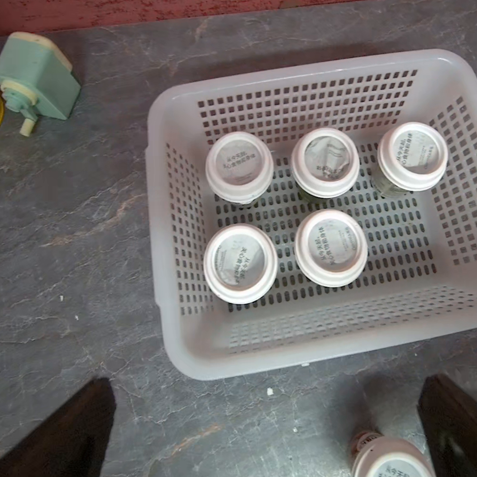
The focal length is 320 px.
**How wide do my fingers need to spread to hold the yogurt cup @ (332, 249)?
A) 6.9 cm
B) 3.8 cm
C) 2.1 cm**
A

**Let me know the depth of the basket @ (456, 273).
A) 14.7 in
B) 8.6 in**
A

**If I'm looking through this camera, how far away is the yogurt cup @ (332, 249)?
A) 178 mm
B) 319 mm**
B

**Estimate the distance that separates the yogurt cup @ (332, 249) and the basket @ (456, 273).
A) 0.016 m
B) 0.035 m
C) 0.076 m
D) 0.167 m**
D

